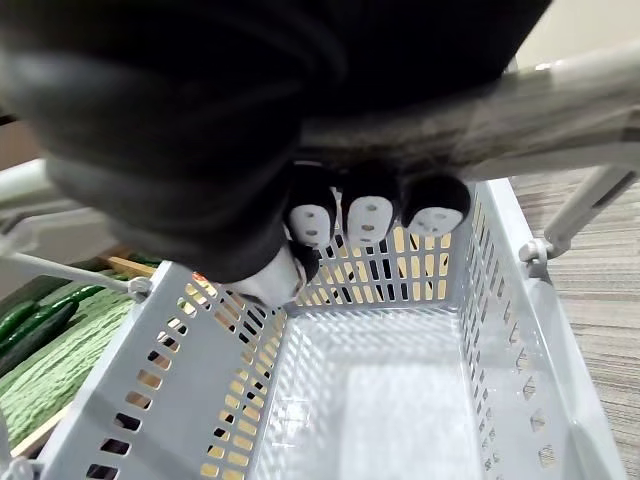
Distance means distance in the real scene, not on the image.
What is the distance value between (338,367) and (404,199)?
0.305m

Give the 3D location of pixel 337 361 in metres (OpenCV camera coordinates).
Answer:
(0.030, 0.129, 0.354)

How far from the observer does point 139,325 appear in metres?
0.209

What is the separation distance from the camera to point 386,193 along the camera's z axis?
7.6 cm

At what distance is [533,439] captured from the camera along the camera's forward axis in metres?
0.125

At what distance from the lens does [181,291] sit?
244 millimetres

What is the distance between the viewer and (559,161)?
6.5 centimetres

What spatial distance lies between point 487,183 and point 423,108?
0.146m

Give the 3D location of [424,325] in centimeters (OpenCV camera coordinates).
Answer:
(13.0, 8.5, 35.0)

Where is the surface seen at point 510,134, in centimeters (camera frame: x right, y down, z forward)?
(4.1, -2.4, 6.2)

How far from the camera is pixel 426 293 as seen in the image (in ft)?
1.162

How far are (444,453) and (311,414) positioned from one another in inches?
5.16

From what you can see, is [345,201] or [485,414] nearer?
[345,201]

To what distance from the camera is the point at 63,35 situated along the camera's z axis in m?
0.037

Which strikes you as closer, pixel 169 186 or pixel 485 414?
pixel 169 186

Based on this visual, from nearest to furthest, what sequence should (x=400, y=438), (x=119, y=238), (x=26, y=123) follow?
(x=26, y=123), (x=119, y=238), (x=400, y=438)

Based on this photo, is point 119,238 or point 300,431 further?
point 300,431

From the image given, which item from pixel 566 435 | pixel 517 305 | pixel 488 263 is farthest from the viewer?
pixel 488 263

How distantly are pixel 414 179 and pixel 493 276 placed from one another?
0.136 m

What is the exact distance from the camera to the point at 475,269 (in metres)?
0.244

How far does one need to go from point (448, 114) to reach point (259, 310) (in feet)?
1.083

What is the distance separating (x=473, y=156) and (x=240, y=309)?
0.933ft

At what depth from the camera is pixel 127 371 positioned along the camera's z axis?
19.7cm
